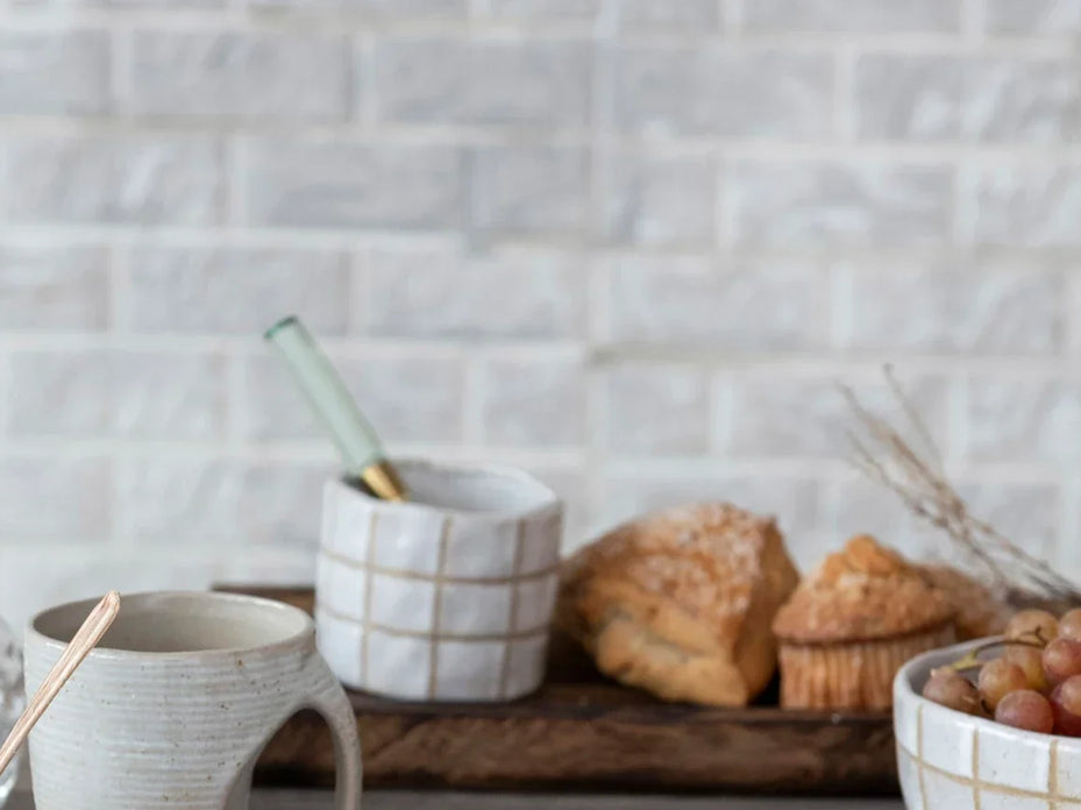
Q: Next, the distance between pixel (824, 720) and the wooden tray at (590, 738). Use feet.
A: 0.3 feet.
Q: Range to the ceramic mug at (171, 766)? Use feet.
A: 3.0 feet.
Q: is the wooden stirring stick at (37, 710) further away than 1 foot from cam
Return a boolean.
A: True
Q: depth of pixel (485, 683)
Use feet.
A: 4.0 feet.
